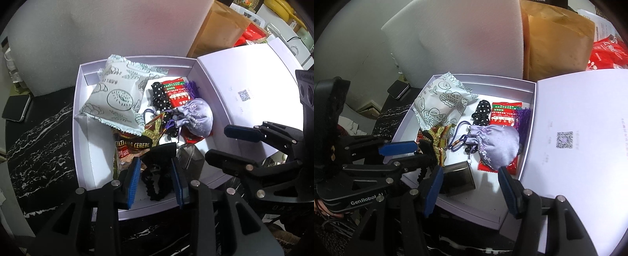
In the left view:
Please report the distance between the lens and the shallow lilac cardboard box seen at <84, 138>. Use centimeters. 15.4
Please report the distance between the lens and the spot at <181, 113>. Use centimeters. 16.3
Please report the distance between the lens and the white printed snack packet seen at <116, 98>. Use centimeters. 10.6
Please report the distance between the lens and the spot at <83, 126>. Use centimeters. 15.3
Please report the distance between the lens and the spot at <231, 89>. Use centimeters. 16.9
